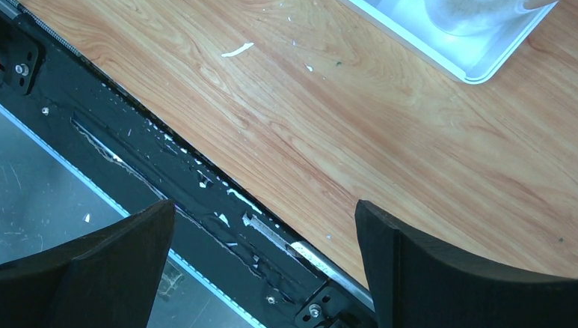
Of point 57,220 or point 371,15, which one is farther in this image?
point 57,220

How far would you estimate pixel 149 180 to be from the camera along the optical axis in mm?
364

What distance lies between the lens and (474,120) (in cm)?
26.4

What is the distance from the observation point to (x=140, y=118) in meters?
0.349

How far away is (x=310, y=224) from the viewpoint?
32.6 cm

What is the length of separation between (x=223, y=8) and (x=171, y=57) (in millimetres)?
73

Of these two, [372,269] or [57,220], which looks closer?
[372,269]

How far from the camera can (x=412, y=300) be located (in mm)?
88

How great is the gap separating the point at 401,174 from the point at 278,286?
18.0 cm

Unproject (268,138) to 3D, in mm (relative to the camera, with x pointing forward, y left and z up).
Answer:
(315, 20, 25)

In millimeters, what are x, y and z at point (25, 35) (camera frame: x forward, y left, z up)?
(354, 304, 147)

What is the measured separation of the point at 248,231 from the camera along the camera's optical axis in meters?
0.348

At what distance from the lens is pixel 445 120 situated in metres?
0.269

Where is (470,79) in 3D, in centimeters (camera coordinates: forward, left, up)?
(22.2, -12.4, 5.7)

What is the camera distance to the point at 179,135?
0.349 meters

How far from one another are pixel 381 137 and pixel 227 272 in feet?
0.746

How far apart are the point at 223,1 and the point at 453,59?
204 mm

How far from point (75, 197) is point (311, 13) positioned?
0.364m

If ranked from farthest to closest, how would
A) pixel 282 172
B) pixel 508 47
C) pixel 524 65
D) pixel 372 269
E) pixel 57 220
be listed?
1. pixel 57 220
2. pixel 282 172
3. pixel 524 65
4. pixel 508 47
5. pixel 372 269

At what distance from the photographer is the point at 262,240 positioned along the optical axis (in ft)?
1.136

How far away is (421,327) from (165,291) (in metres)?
0.389

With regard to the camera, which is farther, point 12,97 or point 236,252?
point 12,97

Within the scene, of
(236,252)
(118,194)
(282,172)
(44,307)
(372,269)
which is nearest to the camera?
(44,307)
